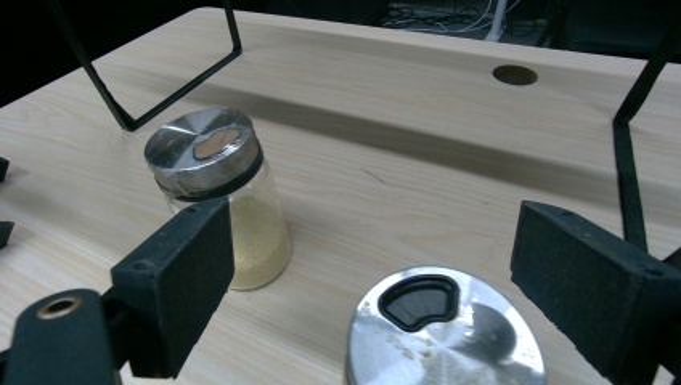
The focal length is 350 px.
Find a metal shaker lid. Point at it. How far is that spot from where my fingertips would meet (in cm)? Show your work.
Where the fingertips would meet: pixel (367, 212), depth ≈ 11.2 cm
Metal shaker lid: pixel (201, 149), depth ≈ 16.4 cm
Forward = object depth - fingertip depth = 16.4 - 11.2 = 5.2 cm
Right of the fingertips ≈ -7.4 cm
Down from the fingertips ≈ -2.6 cm
Straight-line distance = √(forward² + right² + down²) = √(5.2² + (-7.4)² + (-2.6)²) = 9.4 cm
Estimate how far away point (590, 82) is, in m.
0.387
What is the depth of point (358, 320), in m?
0.105
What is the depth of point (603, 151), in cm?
30.8
